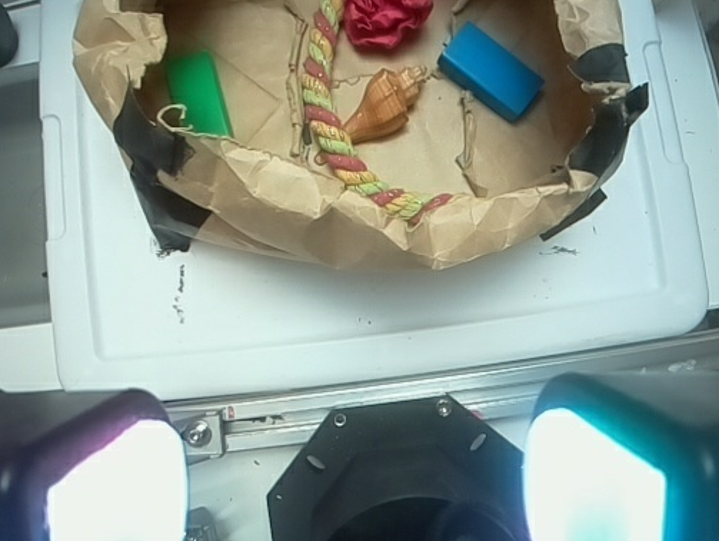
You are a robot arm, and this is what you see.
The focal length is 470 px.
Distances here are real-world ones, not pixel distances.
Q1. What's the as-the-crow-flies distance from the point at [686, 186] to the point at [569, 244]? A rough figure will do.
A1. Approximately 9cm

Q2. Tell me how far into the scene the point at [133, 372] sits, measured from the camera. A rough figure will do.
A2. Approximately 29cm

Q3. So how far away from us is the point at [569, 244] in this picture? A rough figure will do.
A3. Approximately 30cm

